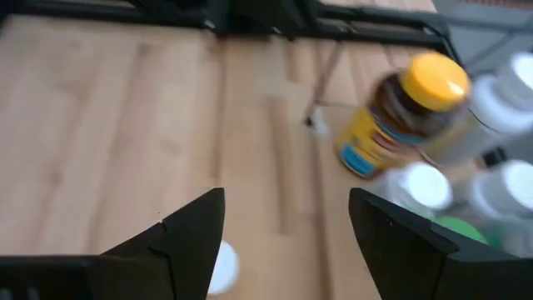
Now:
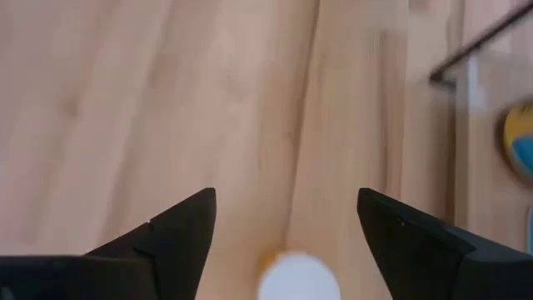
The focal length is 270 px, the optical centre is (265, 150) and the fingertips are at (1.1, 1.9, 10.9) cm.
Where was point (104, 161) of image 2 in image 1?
[81, 210]
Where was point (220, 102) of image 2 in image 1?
[162, 160]
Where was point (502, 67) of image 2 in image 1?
[336, 111]
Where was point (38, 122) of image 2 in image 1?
[29, 189]
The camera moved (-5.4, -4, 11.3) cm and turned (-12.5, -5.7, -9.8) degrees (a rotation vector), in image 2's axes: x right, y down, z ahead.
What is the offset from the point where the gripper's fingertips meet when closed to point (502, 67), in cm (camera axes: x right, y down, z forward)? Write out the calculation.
Same point in image 1: (336, 111)
Lens distortion: small
Corrected for the turn = (336, 111) rotated by (12.5, 5.7, 9.8) degrees = (382, 62)
Shift in x = 382 − 502 = -120 px
Pixels from centre = 382 − 265 = 117 px
Depth = (focal length × move right − pixels from centre × move ahead) / shift = (270 × (-5.4) − 117 × 11.3) / (-120) = (-1458 − 1322.1) / (-120) = -2780.1 / (-120) = 23.2 cm
Right of the camera ≈ 20.7 cm
Down from the camera ≈ -7.2 cm
Offset = (right, down, depth) − fingertips = (20.7, -7.2, 23.2) − (1.1, 1.9, 10.9) = (19.6, -9.1, 12.3) cm
Between the fingers? no
